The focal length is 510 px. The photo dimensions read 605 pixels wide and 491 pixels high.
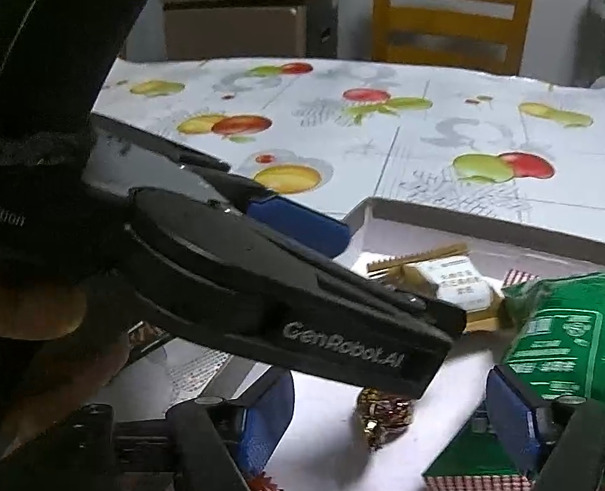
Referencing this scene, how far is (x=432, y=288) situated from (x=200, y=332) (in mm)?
152

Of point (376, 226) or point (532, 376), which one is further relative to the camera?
point (376, 226)

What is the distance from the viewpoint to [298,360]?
117 mm

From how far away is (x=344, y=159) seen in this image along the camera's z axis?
0.440 meters

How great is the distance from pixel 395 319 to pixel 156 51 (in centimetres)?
172.7

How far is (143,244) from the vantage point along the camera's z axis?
0.338 ft

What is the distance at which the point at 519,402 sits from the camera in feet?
0.340

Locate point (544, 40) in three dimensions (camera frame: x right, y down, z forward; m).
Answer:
(0.679, -0.603, 1.305)

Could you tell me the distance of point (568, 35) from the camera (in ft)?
4.173

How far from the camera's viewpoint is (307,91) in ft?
1.988

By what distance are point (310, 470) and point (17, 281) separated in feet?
0.444

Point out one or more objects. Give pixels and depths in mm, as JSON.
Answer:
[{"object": "shallow grey box", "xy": [489, 227], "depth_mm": 279}, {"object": "gold-brown foil candy", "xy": [384, 412], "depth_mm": 196}, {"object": "gold biscuit packet", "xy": [443, 276], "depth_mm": 240}, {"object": "red-checked packet", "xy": [471, 484], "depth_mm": 155}, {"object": "green snack bag", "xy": [598, 339], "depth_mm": 146}]

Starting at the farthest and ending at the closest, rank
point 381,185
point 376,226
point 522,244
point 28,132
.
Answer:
point 381,185 → point 376,226 → point 522,244 → point 28,132

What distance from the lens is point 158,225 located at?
103mm

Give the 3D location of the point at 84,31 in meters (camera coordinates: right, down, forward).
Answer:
(-0.043, -0.040, 0.088)

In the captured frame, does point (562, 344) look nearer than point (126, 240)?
No

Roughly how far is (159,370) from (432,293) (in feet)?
0.454

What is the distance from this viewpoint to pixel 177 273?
0.101 metres
